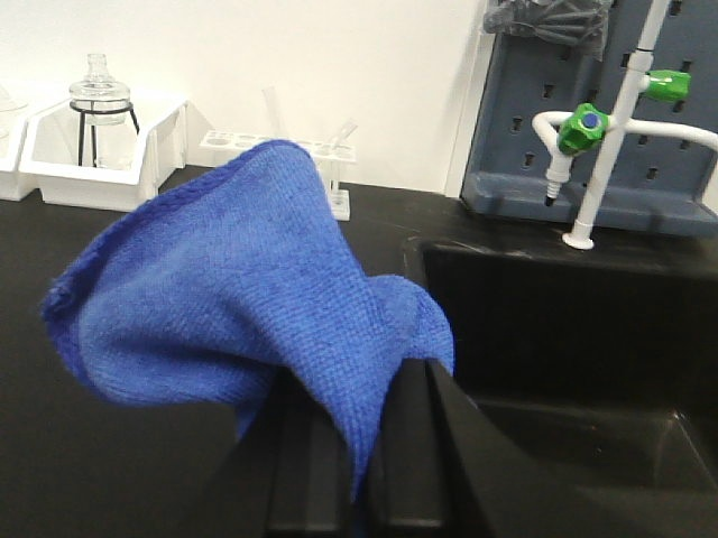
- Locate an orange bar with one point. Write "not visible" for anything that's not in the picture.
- not visible
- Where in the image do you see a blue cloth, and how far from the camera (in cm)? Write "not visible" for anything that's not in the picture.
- (237,291), 11 cm
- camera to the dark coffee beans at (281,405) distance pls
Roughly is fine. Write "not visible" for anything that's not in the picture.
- not visible
